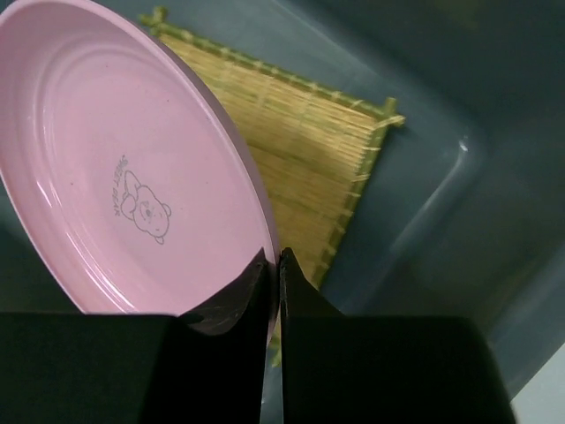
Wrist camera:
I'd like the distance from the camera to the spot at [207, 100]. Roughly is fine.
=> Roughly 12cm from the viewpoint.
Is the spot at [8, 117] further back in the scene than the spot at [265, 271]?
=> Yep
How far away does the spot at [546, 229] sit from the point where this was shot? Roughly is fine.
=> I'd estimate 17cm.
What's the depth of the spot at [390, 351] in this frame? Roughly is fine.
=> Estimated at 3cm.
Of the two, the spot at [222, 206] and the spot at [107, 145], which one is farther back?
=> That would be the spot at [107, 145].
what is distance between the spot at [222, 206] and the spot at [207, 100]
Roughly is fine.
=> That's roughly 5cm.
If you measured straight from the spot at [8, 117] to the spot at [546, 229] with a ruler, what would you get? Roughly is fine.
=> Best guess: 28cm.
